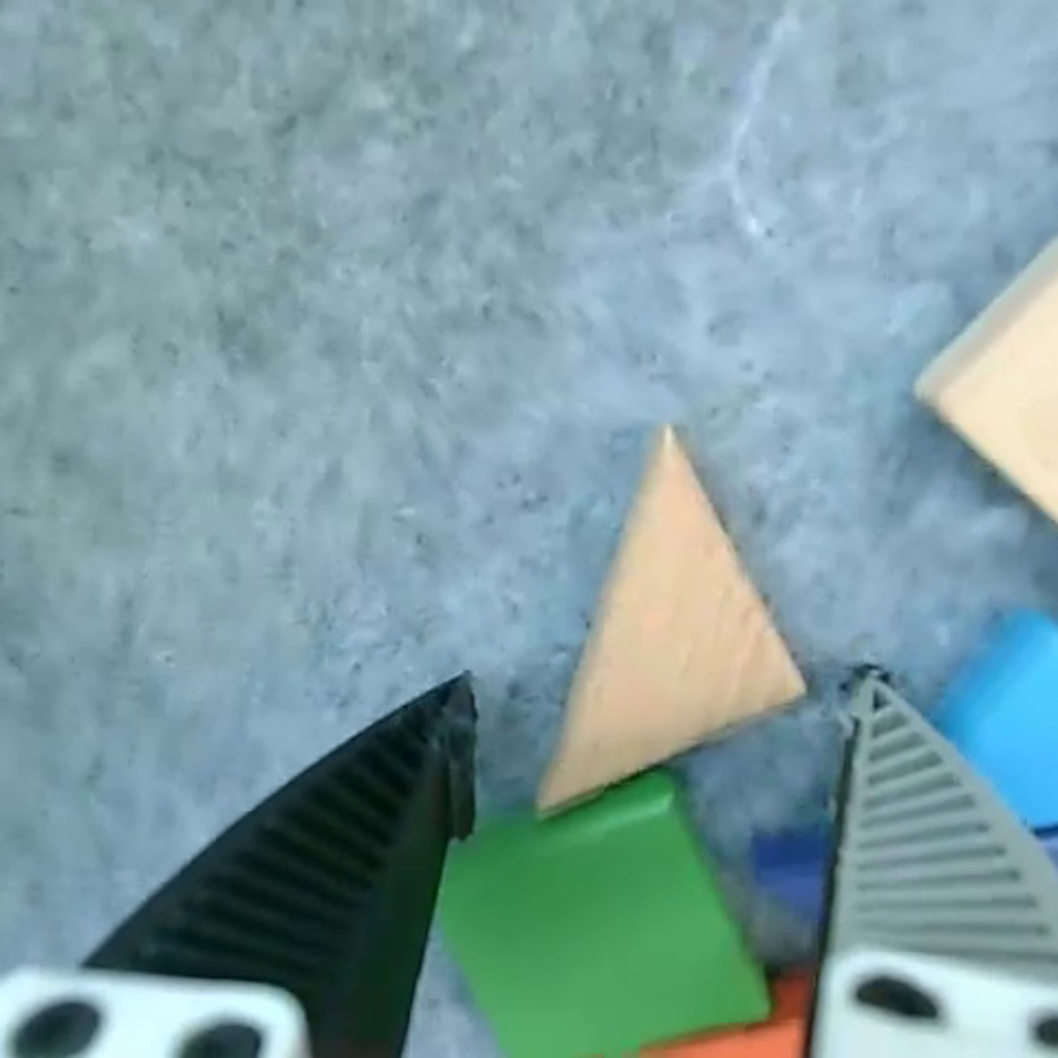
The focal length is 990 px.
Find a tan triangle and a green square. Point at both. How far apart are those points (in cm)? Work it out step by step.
Tan triangle: pixel (677, 627), depth ≈ 11.3 cm
Green square: pixel (589, 918), depth ≈ 12.4 cm
Difference in the image plane ≈ 3.8 cm
Depth difference = 12.4 − 11.3 = 1.1 cm
Total distance = √(difference in the image plane² + depth difference²) = √(3.8² + 1.1²) = 4.0 cm
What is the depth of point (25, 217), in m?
0.106
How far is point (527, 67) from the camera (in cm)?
9.8
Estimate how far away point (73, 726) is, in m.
0.129
